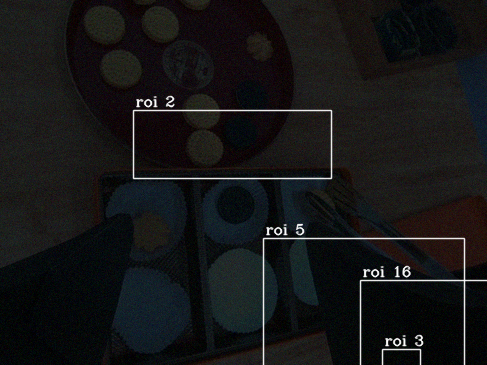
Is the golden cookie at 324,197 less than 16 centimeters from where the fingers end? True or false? false
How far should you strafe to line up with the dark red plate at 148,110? 9.0 centimeters left, roughly.
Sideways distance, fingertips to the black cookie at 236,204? Best guess: 1.9 centimeters right.
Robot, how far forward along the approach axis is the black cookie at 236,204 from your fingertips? 16.4 centimeters more.
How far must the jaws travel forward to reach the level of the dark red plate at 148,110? 24.8 centimeters in the pointing direction.
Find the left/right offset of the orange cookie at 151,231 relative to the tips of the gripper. Just about 7.7 centimeters left.
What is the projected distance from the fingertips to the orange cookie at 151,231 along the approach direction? 11.4 centimeters forward.
